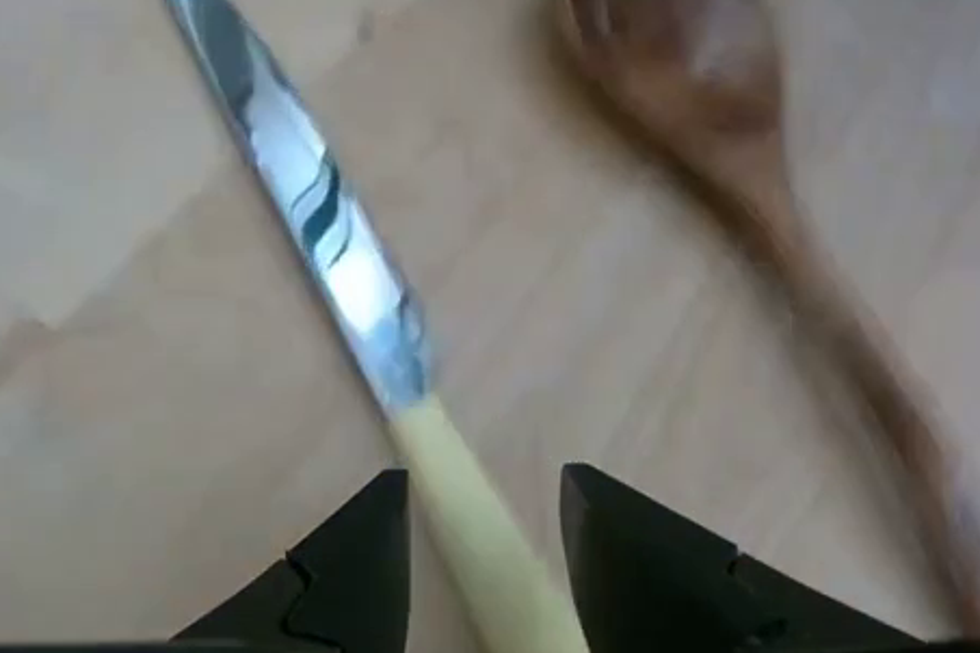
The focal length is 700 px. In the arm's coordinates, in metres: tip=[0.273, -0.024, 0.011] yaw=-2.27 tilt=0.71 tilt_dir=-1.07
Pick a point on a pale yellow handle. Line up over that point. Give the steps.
Pale yellow handle: at (466, 500)
Where the gripper would land: (435, 506)
Error right in the image ~ 0.007 m
Error up in the image ~ 0.002 m
Image right, in the arm's axes = (cos(yaw), sin(yaw)) = (cos(-2.27), sin(-2.27)) = (-0.644, -0.765)
Image up, in the arm's axes = (-sin(yaw), cos(yaw)) = (0.765, -0.644)
Move = error right * image right + error up * image up = 0.007 * (-0.644, -0.765) + 0.002 * (0.765, -0.644) = (-0.003, -0.007) m
Target = tip + move = (0.273, -0.024) + (-0.003, -0.007) = (0.270, -0.031) m
Distance to move = sqrt((-0.003)**2 + (-0.007)**2) = 0.008 m
Lined up already (within 0.02 m)? 0.008 < 0.02, so yes
